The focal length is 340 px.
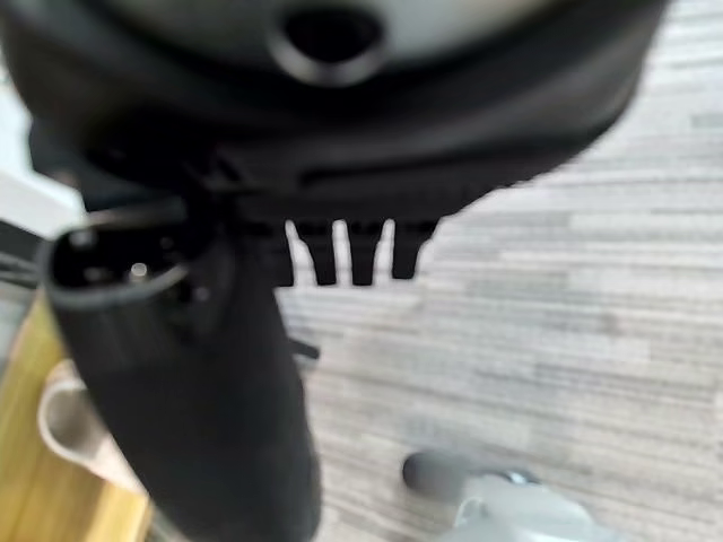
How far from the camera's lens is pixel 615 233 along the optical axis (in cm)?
52.9

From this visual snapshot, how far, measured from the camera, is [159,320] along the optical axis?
0.057 meters

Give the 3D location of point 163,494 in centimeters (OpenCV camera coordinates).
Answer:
(-4.6, 5.0, 7.9)

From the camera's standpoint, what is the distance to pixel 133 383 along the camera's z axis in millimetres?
62

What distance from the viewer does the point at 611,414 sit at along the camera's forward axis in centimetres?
46.5

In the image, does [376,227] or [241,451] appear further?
[376,227]

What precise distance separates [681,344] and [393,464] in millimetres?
450

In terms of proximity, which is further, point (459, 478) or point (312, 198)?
point (459, 478)

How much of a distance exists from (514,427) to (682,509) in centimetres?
20.8

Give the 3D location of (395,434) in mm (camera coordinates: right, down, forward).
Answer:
(60, 258, 570)

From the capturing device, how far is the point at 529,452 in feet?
1.601

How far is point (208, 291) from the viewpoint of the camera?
0.060 m

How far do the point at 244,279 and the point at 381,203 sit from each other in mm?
30

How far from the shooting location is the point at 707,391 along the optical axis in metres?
0.432

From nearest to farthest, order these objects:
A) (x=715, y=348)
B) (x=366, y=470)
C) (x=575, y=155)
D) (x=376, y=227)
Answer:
(x=575, y=155) < (x=376, y=227) < (x=715, y=348) < (x=366, y=470)

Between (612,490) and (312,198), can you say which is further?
(612,490)

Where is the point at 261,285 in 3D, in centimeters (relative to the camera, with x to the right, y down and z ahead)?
(-2.0, 0.1, 6.9)

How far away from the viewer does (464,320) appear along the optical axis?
0.580 meters

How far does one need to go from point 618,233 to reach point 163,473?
0.645 meters

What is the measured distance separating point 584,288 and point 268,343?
0.581 m

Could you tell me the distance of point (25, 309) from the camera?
486 mm

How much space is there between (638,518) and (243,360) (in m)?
0.602

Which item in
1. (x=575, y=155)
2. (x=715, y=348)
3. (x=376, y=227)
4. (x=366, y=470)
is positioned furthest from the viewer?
(x=366, y=470)
